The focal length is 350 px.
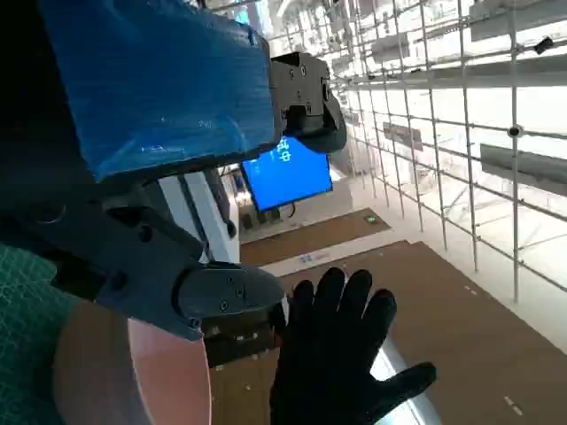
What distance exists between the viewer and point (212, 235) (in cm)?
124.8

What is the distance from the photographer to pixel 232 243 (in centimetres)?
145.6

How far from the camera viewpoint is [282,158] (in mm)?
1438

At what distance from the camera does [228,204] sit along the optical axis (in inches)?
56.28

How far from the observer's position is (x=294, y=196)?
1.542 metres
